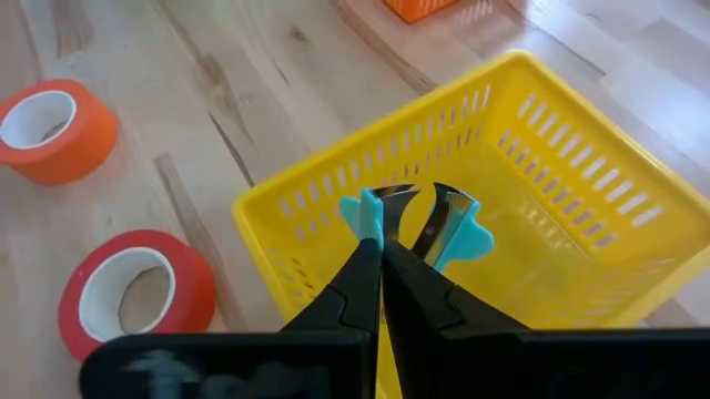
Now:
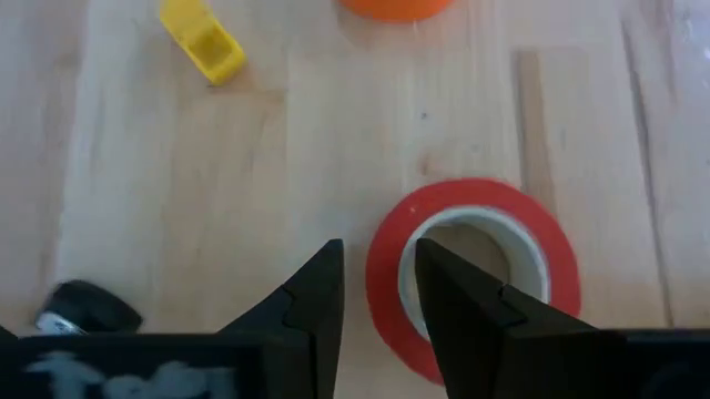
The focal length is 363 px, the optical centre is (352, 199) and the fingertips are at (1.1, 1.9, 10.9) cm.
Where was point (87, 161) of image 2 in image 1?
out of view
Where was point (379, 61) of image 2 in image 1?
[72, 204]
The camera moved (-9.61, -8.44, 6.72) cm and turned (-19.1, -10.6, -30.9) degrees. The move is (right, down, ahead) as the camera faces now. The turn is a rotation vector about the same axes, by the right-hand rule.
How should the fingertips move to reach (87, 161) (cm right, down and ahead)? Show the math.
In image 1: out of view, so can't triangulate
Estimated depth ≈ 14.4 cm
Right of the camera ≈ -10.7 cm
Down from the camera ≈ -1.5 cm
From the fingertips = (right, down, depth) - fingertips = (-10.7, -1.5, 14.4) - (1.1, 1.9, 10.9) = (-11.8, -3.4, 3.5) cm
Between the fingers? no
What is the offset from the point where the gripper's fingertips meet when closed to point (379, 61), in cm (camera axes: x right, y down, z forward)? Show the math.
In image 1: (72, 204)
Lens distortion: small
Without the rotation = (72, 204) rotated by (19.1, 10.6, 30.9) degrees = (207, -40)
Parallax in x = 207 - 379 = -172 px
Pixels from centre = 207 - 352 = -145 px
Depth = (focal length × move right - pixels from centre × move ahead) / parallax = (363 × (-9.61) - (-145) × 6.72) / (-172) = (-3488.43 - (-974.4)) / (-172) = -2514.03 / (-172) = 14.6 cm
Right of the camera = (x - centre x) × depth / focal length = (379 - 352) × 14.6 / 363 = 1.1 cm
Down from the camera = (y - centre y) × depth / focal length = (61 - 199) × 14.6 / 363 = -5.6 cm
From the fingertips = (right, down, depth) - fingertips = (1.1, -5.6, 14.6) - (1.1, 1.9, 10.9) = (0.0, -7.5, 3.7) cm
Between the fingers? no
